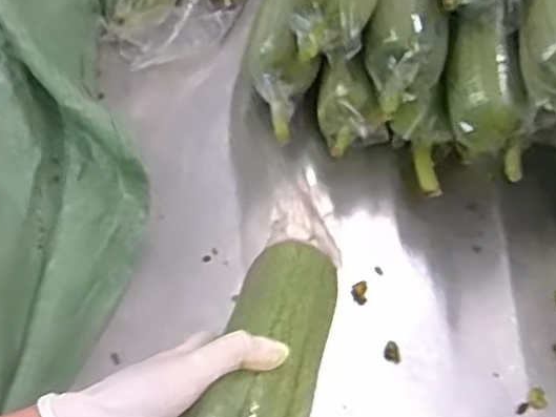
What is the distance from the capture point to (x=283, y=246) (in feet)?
1.68

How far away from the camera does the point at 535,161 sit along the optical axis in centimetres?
70.2

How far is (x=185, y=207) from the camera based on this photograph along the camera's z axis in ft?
2.10

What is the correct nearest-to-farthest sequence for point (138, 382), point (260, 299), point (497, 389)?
point (138, 382) < point (260, 299) < point (497, 389)

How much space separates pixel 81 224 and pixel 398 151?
0.963ft

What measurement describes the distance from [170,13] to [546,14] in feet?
1.07

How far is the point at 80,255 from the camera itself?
1.891 feet

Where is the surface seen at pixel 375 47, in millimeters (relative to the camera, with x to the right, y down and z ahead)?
(76, -128, 645)

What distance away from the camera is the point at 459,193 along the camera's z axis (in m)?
0.69

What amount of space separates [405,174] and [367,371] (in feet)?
0.64

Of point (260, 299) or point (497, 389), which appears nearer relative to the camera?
point (260, 299)

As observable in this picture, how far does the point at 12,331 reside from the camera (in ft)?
1.66

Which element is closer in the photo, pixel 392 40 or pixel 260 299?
pixel 260 299

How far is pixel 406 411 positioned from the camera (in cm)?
57.3

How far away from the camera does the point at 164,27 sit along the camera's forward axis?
72.9cm

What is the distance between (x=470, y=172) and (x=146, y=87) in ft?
1.02

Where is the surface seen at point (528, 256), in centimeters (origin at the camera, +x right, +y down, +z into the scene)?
(20.6, 4.3, 66.3)

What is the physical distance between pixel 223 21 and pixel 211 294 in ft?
0.93

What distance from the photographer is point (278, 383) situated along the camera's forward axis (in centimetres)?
40.4

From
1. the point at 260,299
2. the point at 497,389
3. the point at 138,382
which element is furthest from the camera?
the point at 497,389

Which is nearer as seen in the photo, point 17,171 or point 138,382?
point 138,382

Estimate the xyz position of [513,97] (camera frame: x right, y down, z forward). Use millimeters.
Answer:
(175, -82, 612)

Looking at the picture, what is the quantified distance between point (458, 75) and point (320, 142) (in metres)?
0.13
